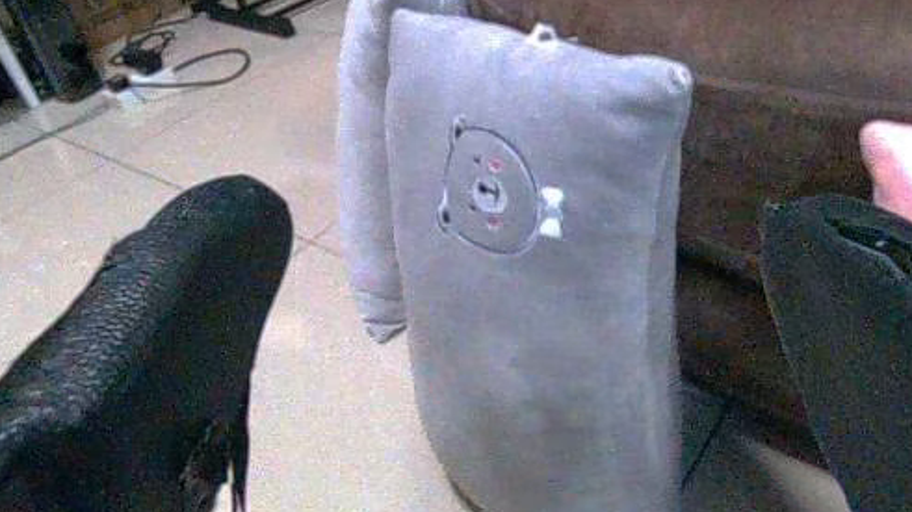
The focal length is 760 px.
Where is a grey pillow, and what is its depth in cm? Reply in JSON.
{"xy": [534, 279], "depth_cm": 45.4}
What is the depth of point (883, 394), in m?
0.076
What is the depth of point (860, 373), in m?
0.080
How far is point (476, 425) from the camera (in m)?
0.549
